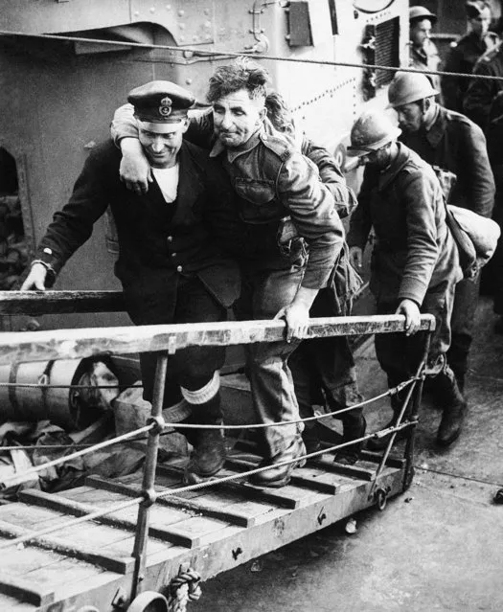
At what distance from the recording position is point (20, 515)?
4488mm

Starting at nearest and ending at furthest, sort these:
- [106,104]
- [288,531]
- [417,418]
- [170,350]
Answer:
[170,350]
[288,531]
[417,418]
[106,104]

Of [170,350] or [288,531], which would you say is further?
[288,531]

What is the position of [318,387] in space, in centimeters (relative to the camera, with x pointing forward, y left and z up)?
(589, -43, -52)

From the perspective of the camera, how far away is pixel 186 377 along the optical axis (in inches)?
187

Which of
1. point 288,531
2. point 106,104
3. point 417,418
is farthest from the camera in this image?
point 106,104

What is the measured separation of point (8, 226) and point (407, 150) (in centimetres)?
413

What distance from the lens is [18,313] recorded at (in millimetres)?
4953

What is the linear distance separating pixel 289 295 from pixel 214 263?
465 millimetres

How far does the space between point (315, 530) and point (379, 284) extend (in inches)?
77.2

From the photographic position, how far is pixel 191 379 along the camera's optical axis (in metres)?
4.74

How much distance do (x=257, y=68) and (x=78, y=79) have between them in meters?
3.29

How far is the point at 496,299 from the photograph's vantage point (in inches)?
311

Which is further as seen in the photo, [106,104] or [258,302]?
[106,104]

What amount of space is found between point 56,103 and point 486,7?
5.06m

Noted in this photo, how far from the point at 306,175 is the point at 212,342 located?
1.09m

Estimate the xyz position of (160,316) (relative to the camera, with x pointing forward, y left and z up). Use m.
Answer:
(4.82, 0.47, -0.05)

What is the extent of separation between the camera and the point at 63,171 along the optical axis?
7.73m

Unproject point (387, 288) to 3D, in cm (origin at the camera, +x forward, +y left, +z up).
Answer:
(623, -92, 12)

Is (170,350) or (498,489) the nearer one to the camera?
(170,350)

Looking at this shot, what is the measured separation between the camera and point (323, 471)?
17.9ft

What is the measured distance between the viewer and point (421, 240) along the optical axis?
18.6 feet

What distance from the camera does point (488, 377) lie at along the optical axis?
7355mm
